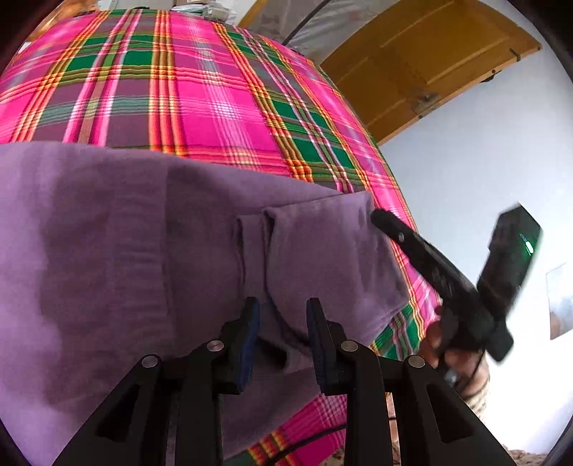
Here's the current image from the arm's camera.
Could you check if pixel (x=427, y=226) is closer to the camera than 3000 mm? yes
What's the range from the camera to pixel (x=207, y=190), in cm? 12.5
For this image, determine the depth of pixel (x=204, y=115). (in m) 0.169
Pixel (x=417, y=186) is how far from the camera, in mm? 1123
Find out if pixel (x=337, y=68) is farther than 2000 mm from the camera no
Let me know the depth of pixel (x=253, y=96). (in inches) 8.9
